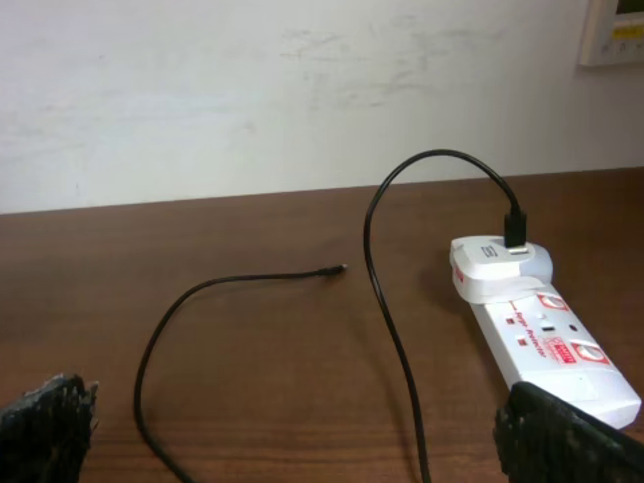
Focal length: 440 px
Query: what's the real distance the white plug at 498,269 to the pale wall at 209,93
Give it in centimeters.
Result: roughly 41.6cm
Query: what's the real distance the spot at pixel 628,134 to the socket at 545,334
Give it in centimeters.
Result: roughly 43.1cm
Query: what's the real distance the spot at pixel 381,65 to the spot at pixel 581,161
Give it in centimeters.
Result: roughly 31.0cm
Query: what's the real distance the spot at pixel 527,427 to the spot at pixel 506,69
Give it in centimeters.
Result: roughly 56.2cm
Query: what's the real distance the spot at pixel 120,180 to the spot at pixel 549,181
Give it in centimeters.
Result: roughly 59.8cm
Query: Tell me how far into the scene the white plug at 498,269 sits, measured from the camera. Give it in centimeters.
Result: Approximately 33.8cm.
